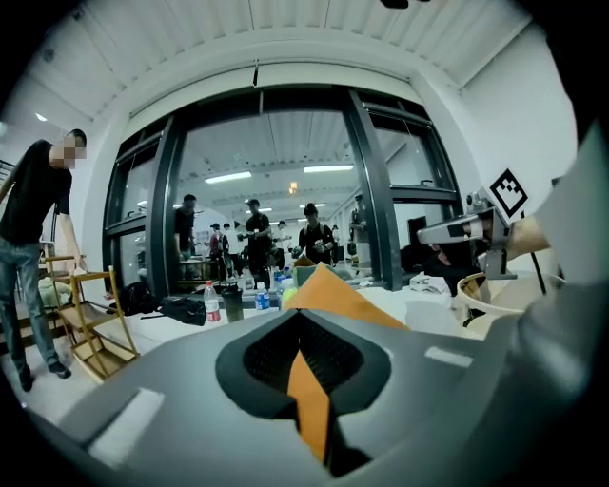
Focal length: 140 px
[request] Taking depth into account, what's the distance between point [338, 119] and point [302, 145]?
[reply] 0.94 m
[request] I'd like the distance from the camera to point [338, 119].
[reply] 2.10 m
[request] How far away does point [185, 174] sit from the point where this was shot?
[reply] 2.86 m
